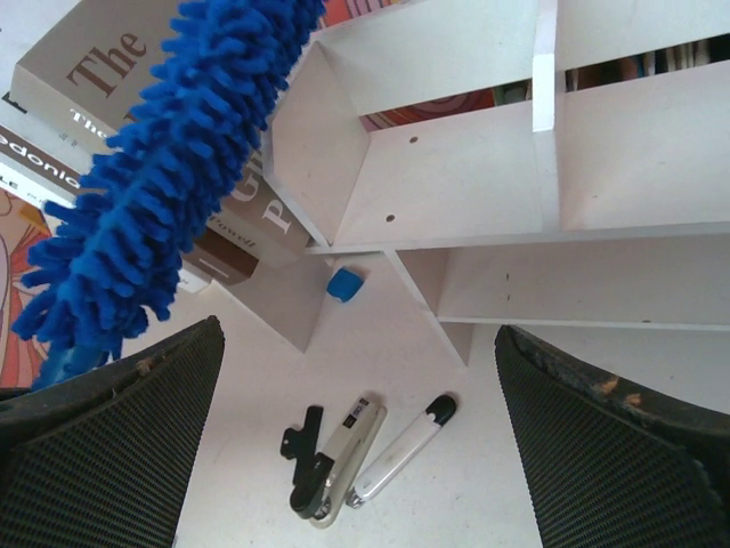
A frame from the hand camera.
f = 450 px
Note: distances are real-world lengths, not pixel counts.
(1) Between pixel [663, 327] and pixel [660, 276], what's the distance?
Solution: 46 millimeters
(2) Between pixel [516, 332] and pixel [705, 419], what's the distance?
Solution: 64 millimeters
(3) Between pixel [600, 47] and pixel [54, 88], what's the distance?
Solution: 369 millimeters
(4) From where this photo was taken, how far away is pixel [649, 405]?
Solution: 81 millimeters
(5) Which of pixel [705, 419] and pixel [600, 47] is at the greater distance from the camera?
Solution: Pixel [600, 47]
(6) Pixel [54, 88] and pixel [516, 332]: which one is nearer to the camera?
Solution: Pixel [516, 332]
(7) depth from camera for pixel [660, 276]
Solution: 382 millimeters
(8) Looking at this photo, what's the depth of pixel [663, 327]?
Solution: 365 millimeters
